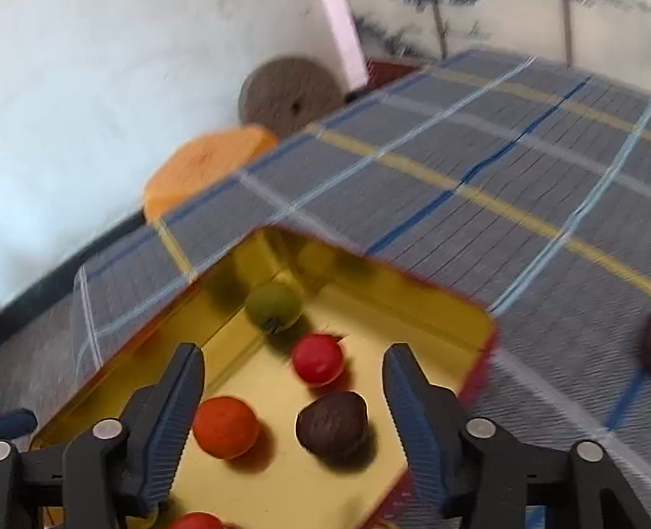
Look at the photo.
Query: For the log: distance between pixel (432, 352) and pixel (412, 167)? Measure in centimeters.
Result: I get 19.7 centimeters.
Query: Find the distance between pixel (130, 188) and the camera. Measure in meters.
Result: Close to 1.430 meters.
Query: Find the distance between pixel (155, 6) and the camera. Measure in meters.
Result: I'd estimate 1.120 meters.
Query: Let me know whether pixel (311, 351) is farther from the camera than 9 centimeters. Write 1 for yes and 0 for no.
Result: 1
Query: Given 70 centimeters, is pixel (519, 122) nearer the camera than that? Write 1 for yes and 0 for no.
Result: 1
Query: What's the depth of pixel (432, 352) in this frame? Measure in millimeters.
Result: That's 220 millimeters.
